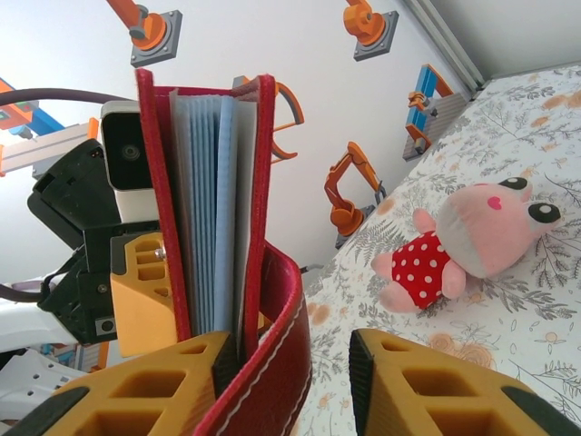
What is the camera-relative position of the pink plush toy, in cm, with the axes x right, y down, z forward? [20.2, 1.0, 36.7]
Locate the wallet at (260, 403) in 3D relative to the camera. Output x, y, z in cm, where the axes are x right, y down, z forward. [-0.6, 3.6, 6.9]
